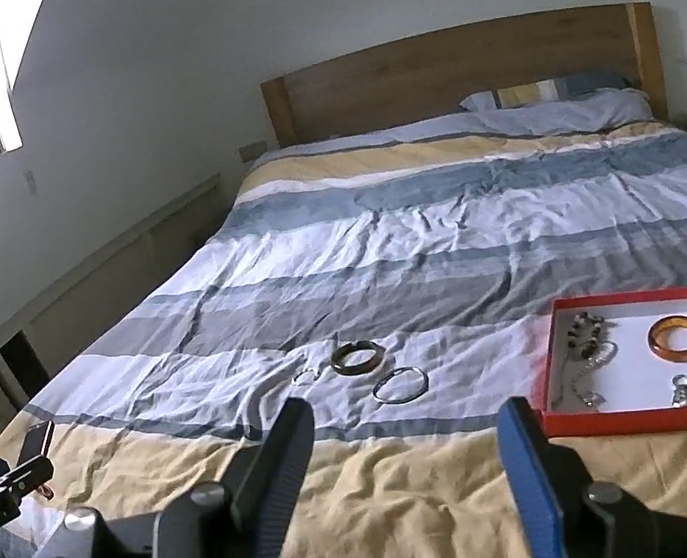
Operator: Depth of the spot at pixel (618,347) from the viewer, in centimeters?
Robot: 47 cm.
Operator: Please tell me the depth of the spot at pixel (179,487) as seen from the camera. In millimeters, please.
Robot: I'd estimate 503 mm.
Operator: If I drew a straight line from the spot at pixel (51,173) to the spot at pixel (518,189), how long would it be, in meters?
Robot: approx 1.63 m
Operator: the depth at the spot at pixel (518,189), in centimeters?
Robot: It's about 108 cm away.
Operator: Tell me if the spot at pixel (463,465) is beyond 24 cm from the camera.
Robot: yep
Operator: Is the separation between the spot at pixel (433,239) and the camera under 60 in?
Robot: yep
